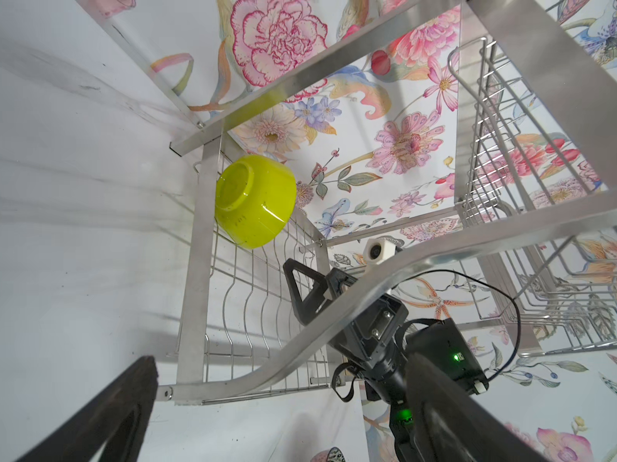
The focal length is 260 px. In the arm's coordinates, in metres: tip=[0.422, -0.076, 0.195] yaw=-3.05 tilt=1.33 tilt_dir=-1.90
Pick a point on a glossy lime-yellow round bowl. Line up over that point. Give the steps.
Glossy lime-yellow round bowl: at (256, 185)
Going straight down, the gripper lands at: (33, 400)
Error right in the picture: about 0.073 m
Error up in the picture: about 0.184 m
Picture right, in the arm's axes = (cos(yaw), sin(yaw)) = (cos(-3.05), sin(-3.05)) = (-0.996, -0.091)
Picture up, in the arm's axes = (-sin(yaw), cos(yaw)) = (0.091, -0.996)
Move = error right * picture right + error up * picture up = 0.073 * (-0.996, -0.091) + 0.184 * (0.091, -0.996) = (-0.056, -0.190) m
Goal = tip + move = (0.422, -0.076) + (-0.056, -0.190) = (0.366, -0.266) m
Distance to move = sqrt((-0.056)^2 + (-0.190)^2) = 0.198 m
Lined up before the move (within 0.02 m)? 0.198 >= 0.02, so no
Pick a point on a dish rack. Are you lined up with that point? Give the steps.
Dish rack: at (245, 332)
Going straight down, the gripper lands at: (33, 400)
Error right in the picture: about 0.216 m
Error up in the picture: about 0.088 m
Picture right, in the arm's axes = (cos(yaw), sin(yaw)) = (cos(-3.05), sin(-3.05)) = (-0.996, -0.091)
Picture up, in the arm's axes = (-sin(yaw), cos(yaw)) = (0.091, -0.996)
Move = error right * picture right + error up * picture up = 0.216 * (-0.996, -0.091) + 0.088 * (0.091, -0.996) = (-0.207, -0.107) m
Goal = tip + move = (0.422, -0.076) + (-0.207, -0.107) = (0.215, -0.183) m
Distance to move = sqrt((-0.207)^2 + (-0.107)^2) = 0.233 m
Lined up (within 0.02 m)? 0.233 >= 0.02, so no
